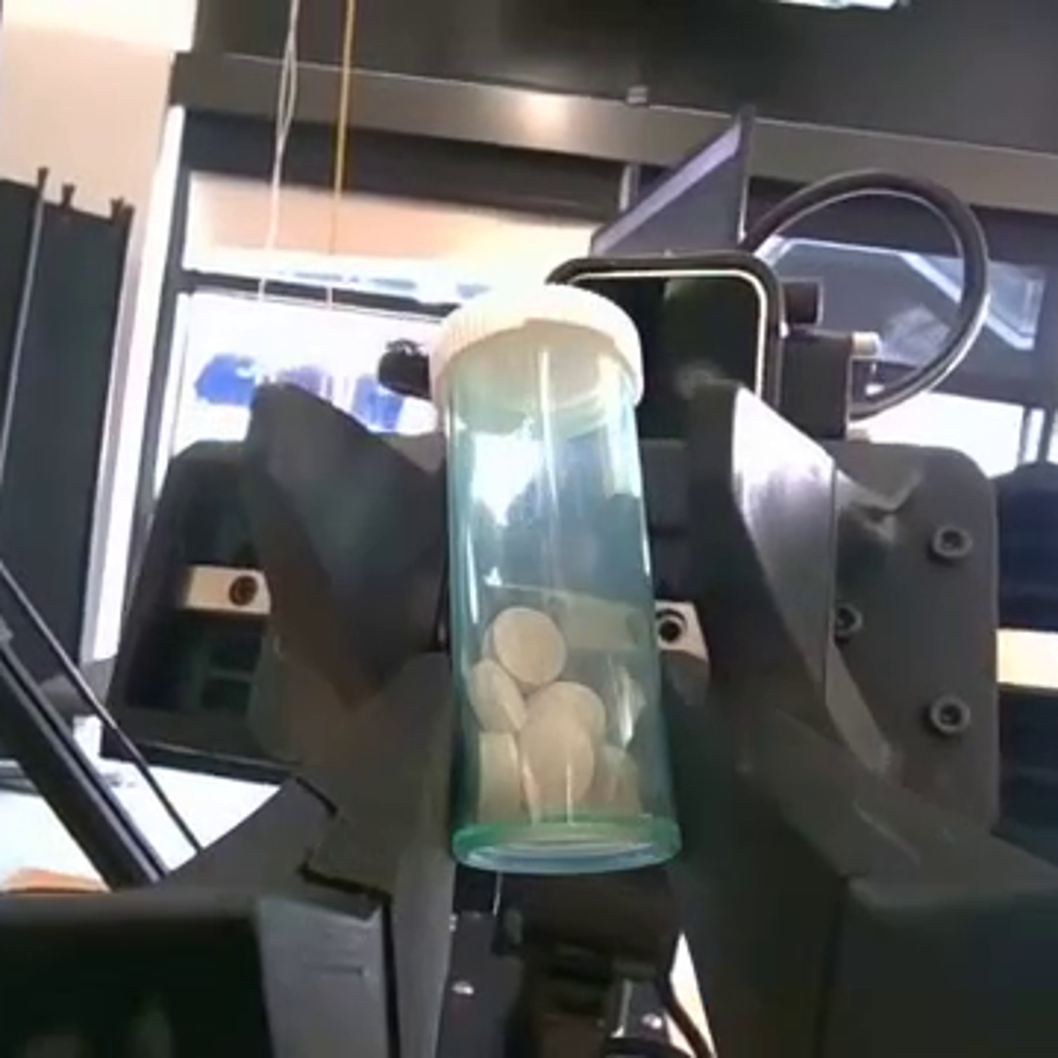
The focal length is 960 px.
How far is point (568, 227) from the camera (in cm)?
338.9
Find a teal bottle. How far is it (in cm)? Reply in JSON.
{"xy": [545, 601], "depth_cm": 9.7}
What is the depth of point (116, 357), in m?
2.901
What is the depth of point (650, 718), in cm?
9.3
